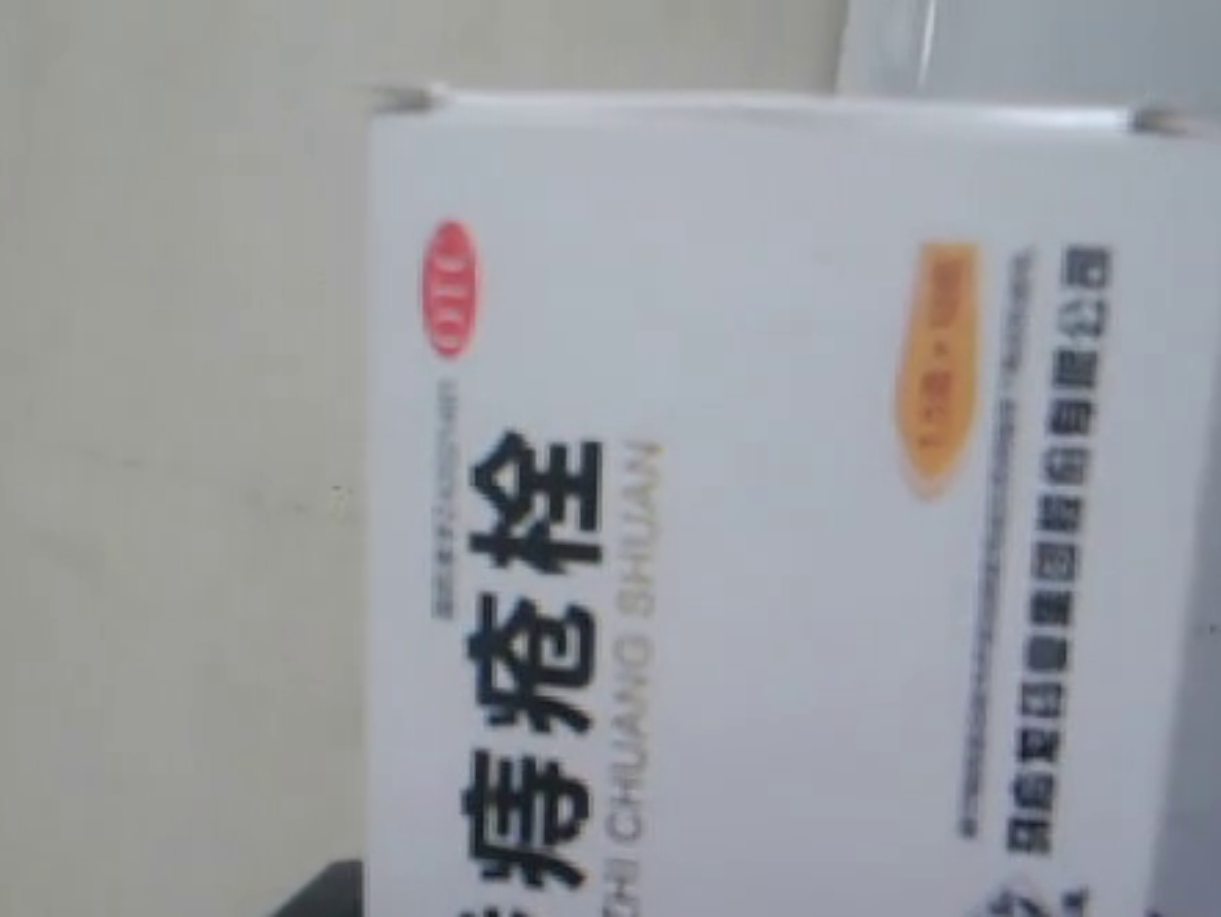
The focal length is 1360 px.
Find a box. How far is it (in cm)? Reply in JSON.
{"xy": [788, 440], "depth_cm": 9.1}
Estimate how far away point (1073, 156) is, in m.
0.086
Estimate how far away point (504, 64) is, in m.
0.235
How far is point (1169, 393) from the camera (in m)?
0.087
